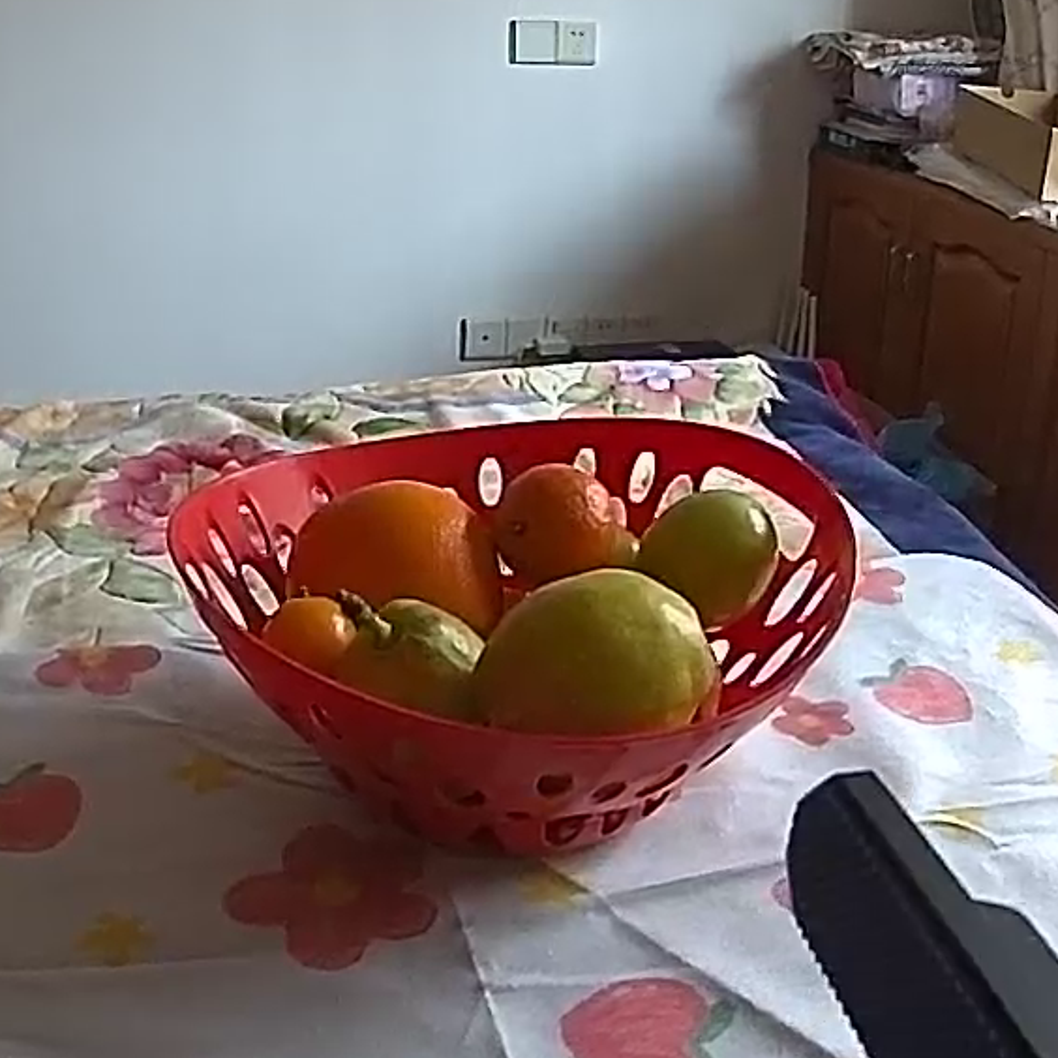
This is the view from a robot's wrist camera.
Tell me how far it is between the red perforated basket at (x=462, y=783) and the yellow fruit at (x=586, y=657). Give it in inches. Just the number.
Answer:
2.1
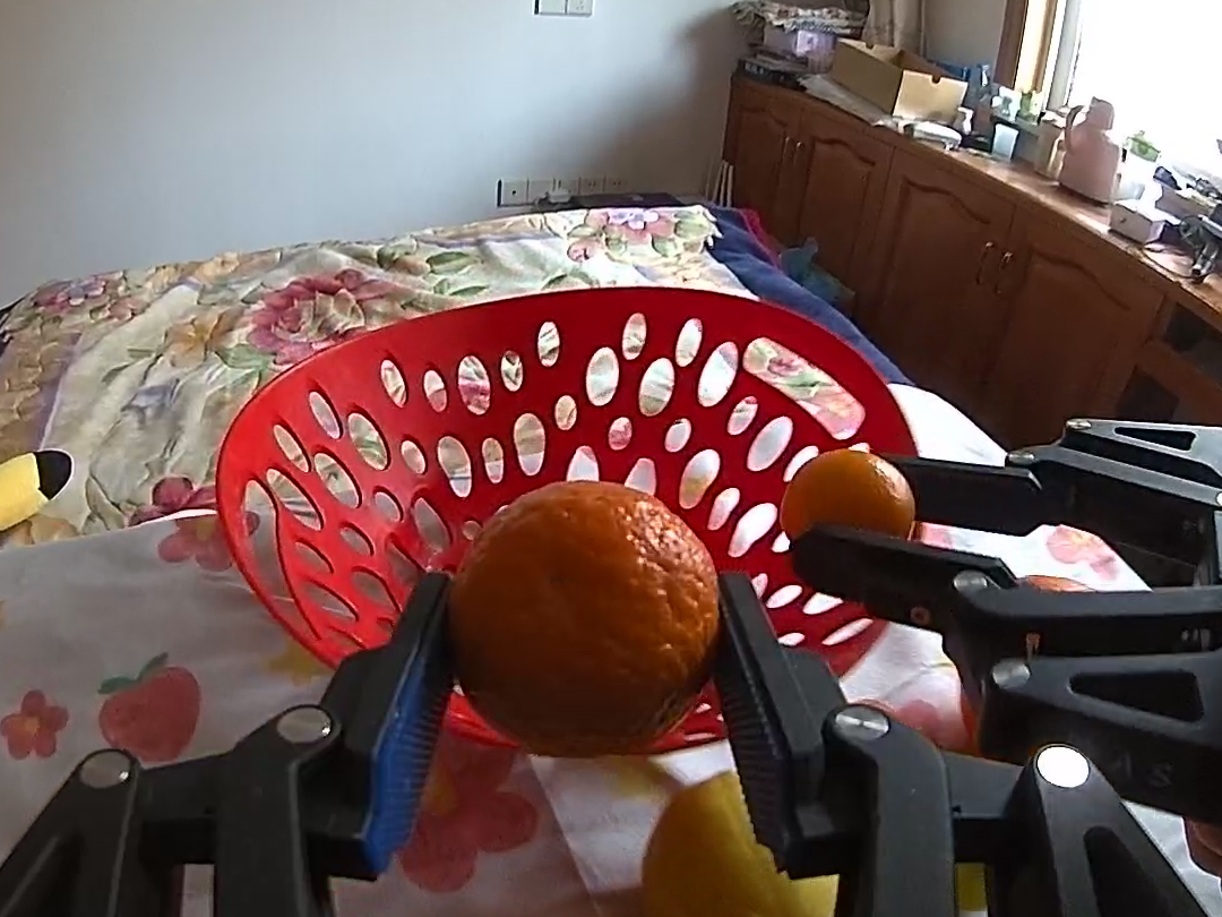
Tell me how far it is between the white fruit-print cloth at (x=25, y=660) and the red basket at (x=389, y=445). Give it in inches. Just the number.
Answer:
8.1
